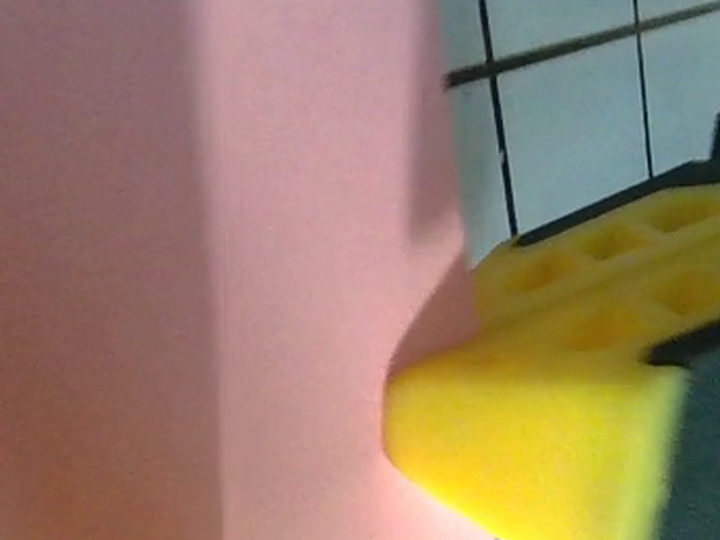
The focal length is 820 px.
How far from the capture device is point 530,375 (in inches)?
4.04

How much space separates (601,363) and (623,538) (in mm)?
21

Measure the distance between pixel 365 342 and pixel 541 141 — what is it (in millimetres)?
132

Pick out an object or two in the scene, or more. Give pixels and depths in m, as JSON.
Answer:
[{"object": "paper", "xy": [61, 193], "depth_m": 0.105}]

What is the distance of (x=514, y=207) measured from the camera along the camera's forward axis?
22.5 cm

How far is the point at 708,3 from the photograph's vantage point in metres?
0.34

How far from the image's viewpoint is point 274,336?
118 millimetres

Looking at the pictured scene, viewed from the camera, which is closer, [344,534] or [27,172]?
[27,172]

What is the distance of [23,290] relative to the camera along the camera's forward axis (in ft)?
0.34

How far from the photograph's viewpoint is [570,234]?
5.28 inches

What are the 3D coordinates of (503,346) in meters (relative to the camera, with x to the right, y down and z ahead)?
(0.019, 0.010, 0.111)

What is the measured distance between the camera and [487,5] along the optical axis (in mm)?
212

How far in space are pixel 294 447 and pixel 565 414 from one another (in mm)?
42

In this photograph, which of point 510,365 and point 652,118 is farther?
point 652,118

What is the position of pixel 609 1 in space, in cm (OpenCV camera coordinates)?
(7.8, -8.5, 27.0)

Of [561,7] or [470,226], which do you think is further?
[561,7]

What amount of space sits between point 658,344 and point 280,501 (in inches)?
2.29

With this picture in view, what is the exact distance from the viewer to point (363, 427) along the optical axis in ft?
0.41
